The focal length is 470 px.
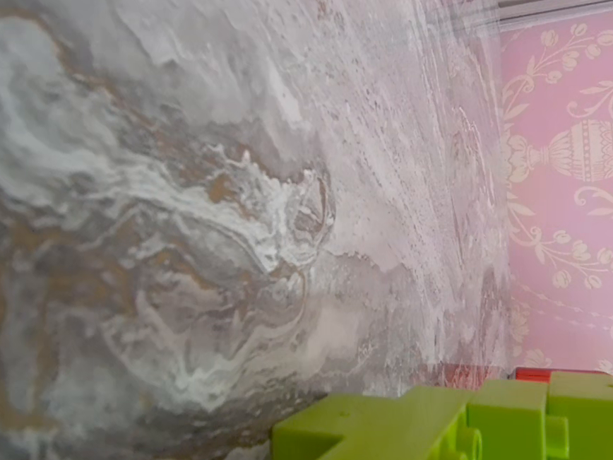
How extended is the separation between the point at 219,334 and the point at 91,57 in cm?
5.1

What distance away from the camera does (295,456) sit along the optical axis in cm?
11.0

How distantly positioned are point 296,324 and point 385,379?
0.070m

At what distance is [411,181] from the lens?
222mm

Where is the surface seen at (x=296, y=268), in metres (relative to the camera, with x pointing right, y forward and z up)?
(-0.002, 0.127, -0.009)

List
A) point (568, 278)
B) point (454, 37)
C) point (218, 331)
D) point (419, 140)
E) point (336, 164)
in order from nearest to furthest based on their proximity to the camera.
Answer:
point (218, 331) → point (336, 164) → point (419, 140) → point (454, 37) → point (568, 278)

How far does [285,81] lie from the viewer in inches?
5.00

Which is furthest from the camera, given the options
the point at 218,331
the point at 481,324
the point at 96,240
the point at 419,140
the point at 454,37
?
the point at 481,324

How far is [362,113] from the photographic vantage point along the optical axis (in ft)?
0.566

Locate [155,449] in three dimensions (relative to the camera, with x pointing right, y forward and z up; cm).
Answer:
(-2.4, 8.5, -3.4)

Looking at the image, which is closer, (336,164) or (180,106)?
(180,106)

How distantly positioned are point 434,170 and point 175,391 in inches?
8.07

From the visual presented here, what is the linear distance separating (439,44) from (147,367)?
0.267 meters

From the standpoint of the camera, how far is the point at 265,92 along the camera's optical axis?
4.68 inches

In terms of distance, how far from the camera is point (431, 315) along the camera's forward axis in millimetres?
242

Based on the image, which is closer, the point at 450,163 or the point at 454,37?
the point at 450,163

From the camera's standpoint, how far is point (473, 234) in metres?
0.359

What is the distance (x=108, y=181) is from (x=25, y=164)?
0.012 m

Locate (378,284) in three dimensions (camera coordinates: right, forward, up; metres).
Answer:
(0.028, 0.177, -0.019)

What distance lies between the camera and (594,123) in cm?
60.1

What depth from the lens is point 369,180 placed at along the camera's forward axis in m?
0.175

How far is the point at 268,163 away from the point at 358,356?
0.072 metres

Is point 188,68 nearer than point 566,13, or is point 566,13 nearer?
point 188,68
